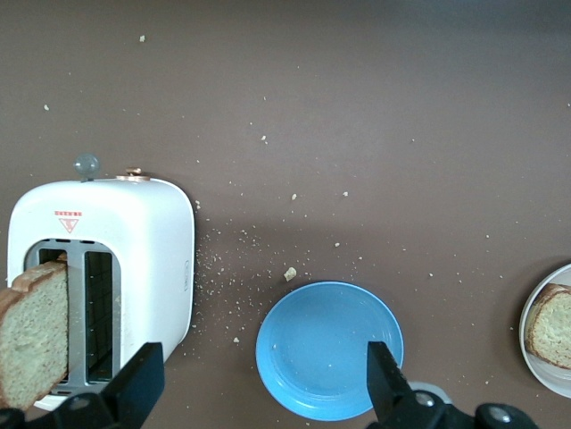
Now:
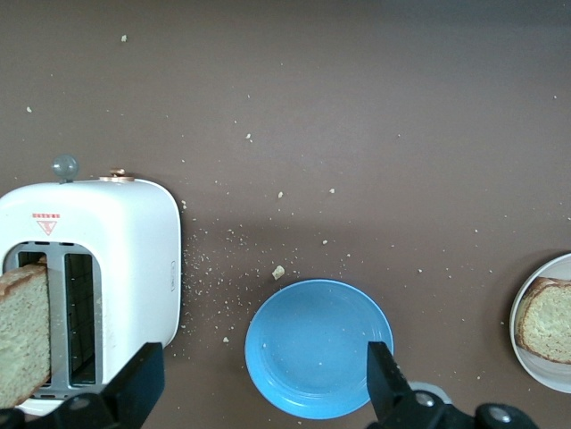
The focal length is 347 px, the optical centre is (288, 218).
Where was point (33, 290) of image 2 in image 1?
[54, 287]
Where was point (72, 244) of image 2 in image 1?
[93, 242]
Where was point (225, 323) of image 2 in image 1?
[236, 324]
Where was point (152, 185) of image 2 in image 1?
[167, 185]
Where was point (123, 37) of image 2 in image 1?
[141, 38]
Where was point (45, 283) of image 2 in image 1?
[65, 281]
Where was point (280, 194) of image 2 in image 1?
[294, 196]
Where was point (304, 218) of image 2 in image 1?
[317, 220]
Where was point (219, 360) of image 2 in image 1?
[228, 360]
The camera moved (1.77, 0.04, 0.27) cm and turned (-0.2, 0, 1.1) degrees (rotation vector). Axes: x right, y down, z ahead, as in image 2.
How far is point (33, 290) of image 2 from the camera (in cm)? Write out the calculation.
Same point in image 1: (54, 287)
Lens distortion: small
With the camera's turn undone = (54, 287) rotated by (0.2, 0, -1.1) degrees = (56, 290)
Disparity in x = 56 - 33 = 23 px
Pixels from centre = 56 - 288 = -232 px
Depth = (focal length × move right - pixels from centre × move ahead) / disparity = (347 × 1.77 - (-232) × 0.27) / 23 = (614.19 - (-62.64)) / 23 = 676.83 / 23 = 29.4 cm
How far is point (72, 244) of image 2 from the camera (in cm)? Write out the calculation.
Same point in image 1: (93, 242)
Lens distortion: small
With the camera's turn undone = (93, 242) rotated by (0.2, 0, -1.1) degrees = (94, 245)
Disparity in x = 94 - 72 = 22 px
Pixels from centre = 94 - 288 = -194 px
Depth = (focal length × move right - pixels from centre × move ahead) / disparity = (347 × 1.77 - (-194) × 0.27) / 22 = (614.19 - (-52.38)) / 22 = 666.57 / 22 = 30.3 cm
